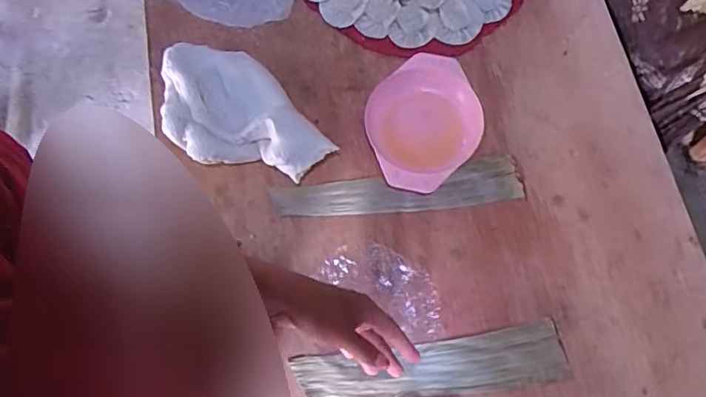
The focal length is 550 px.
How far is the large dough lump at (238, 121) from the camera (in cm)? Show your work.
Endpoints: (159, 110), (339, 148)
True size ≈ 23.3 cm
Size in pixels = √((339 - 159)² + (148 - 110)²) = 184 px
Distance from the camera = focal length · true size / size in pixels = 550 · 23.3 / 184 = 69.6 cm
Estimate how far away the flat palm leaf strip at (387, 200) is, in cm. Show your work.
Endpoints: (276, 211), (518, 174)
True size ≈ 30.8 cm
Size in pixels = √((518 - 276)² + (211 - 174)²) = 245 px
Distance from the camera = focal length · true size / size in pixels = 550 · 30.8 / 245 = 69.1 cm
